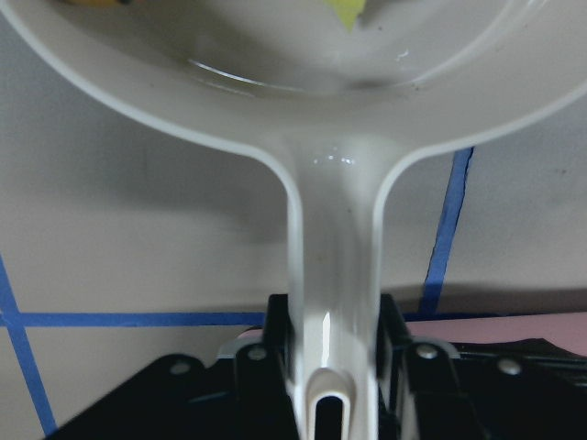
Q: is the spot at pixel (493, 86) closer than 30 centimeters to the camera
Answer yes or no.
A: Yes.
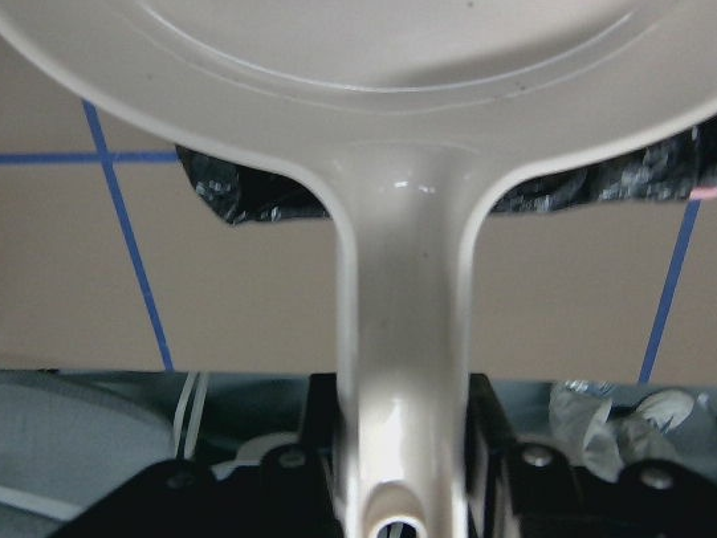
Q: is the spot at pixel (594, 363) closer than 30 centimeters to the camera
Answer yes or no.
A: No.
